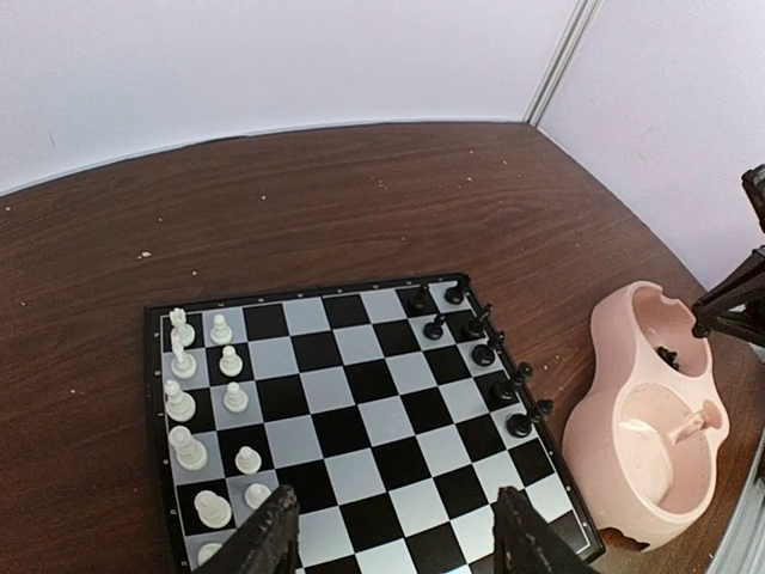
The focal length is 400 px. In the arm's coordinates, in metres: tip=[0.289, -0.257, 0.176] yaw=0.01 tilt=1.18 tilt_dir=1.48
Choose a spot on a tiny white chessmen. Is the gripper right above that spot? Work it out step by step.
Tiny white chessmen: at (213, 508)
Going straight down, the gripper lands at: (334, 556)
Gap right in the image: about -0.072 m
Gap up in the image: about 0.017 m
Image right, in the arm's axes = (cos(yaw), sin(yaw)) = (cos(0.01), sin(0.01)) = (1.000, 0.010)
Image up, in the arm's axes = (-sin(yaw), cos(yaw)) = (-0.010, 1.000)
Move = gap right * image right + gap up * image up = -0.072 * (1.000, 0.010) + 0.017 * (-0.010, 1.000) = (-0.072, 0.016) m
Target = tip + move = (0.289, -0.257) + (-0.072, 0.016) = (0.217, -0.241) m
Length of the move = sqrt((-0.072)^2 + 0.016^2) = 0.074 m
Lined up (within 0.02 m)? 0.074 >= 0.02, so no
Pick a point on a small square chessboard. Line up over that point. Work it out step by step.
Small square chessboard: at (371, 415)
Going straight down, the gripper lands at: (334, 556)
Gap right in the image: about 0.018 m
Gap up in the image: about 0.097 m
Image right, in the arm's axes = (cos(yaw), sin(yaw)) = (cos(0.01), sin(0.01)) = (1.000, 0.010)
Image up, in the arm's axes = (-sin(yaw), cos(yaw)) = (-0.010, 1.000)
Move = gap right * image right + gap up * image up = 0.018 * (1.000, 0.010) + 0.097 * (-0.010, 1.000) = (0.017, 0.097) m
Target = tip + move = (0.289, -0.257) + (0.017, 0.097) = (0.306, -0.160) m
Length of the move = sqrt(0.017^2 + 0.097^2) = 0.098 m
Already lined up (within 0.02 m)? 0.098 >= 0.02, so no
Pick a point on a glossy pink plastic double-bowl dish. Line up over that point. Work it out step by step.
Glossy pink plastic double-bowl dish: at (647, 431)
Going straight down, the gripper lands at: (334, 556)
Gap right in the image: about 0.288 m
Gap up in the image: about 0.102 m
Image right, in the arm's axes = (cos(yaw), sin(yaw)) = (cos(0.01), sin(0.01)) = (1.000, 0.010)
Image up, in the arm's axes = (-sin(yaw), cos(yaw)) = (-0.010, 1.000)
Move = gap right * image right + gap up * image up = 0.288 * (1.000, 0.010) + 0.102 * (-0.010, 1.000) = (0.287, 0.105) m
Target = tip + move = (0.289, -0.257) + (0.287, 0.105) = (0.576, -0.152) m
Length of the move = sqrt(0.287^2 + 0.105^2) = 0.306 m
Already lined up (within 0.02 m)? 0.306 >= 0.02, so no
